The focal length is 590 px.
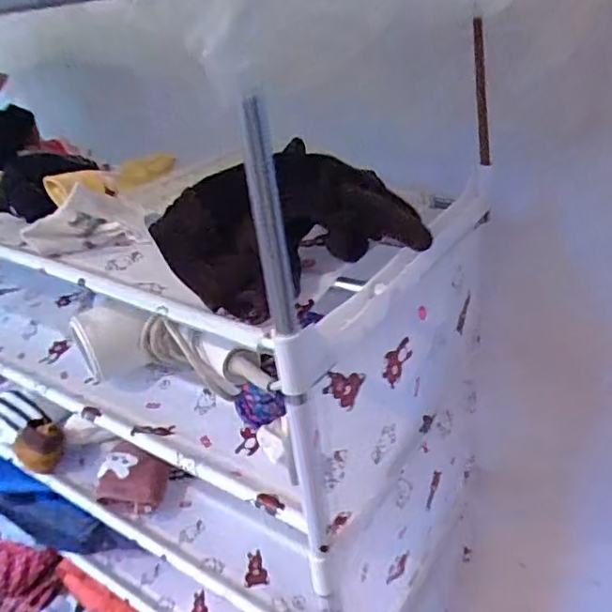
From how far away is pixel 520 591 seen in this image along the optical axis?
744 mm

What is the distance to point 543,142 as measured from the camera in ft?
1.635

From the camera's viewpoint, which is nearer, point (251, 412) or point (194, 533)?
point (251, 412)

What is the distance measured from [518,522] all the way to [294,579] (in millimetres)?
307

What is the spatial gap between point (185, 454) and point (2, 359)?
0.309 m

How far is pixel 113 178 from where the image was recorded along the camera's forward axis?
0.520 m

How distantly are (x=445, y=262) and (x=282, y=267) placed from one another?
0.155m

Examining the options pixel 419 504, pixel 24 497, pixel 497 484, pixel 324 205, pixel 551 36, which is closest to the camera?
pixel 324 205

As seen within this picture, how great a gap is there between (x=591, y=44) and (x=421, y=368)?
10.95 inches

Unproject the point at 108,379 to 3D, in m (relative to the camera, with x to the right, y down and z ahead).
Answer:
(-0.193, 0.072, 0.571)

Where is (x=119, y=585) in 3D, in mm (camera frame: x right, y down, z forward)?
(-241, 360, 755)

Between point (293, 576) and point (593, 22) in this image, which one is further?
point (293, 576)

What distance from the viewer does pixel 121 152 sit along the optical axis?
1.120 m

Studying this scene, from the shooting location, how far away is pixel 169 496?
662 mm

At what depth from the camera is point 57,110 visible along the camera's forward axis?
1.014 m

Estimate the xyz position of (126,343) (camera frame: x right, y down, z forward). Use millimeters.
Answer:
(-172, 35, 559)

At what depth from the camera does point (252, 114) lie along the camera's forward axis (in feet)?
0.740

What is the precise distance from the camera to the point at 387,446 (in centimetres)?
40.3

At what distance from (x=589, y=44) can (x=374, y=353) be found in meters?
0.297

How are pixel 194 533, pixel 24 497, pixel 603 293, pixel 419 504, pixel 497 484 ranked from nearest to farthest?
pixel 419 504, pixel 603 293, pixel 194 533, pixel 497 484, pixel 24 497

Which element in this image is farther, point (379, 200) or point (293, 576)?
point (293, 576)

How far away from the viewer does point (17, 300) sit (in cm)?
76.2

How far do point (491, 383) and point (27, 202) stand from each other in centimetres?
50.9
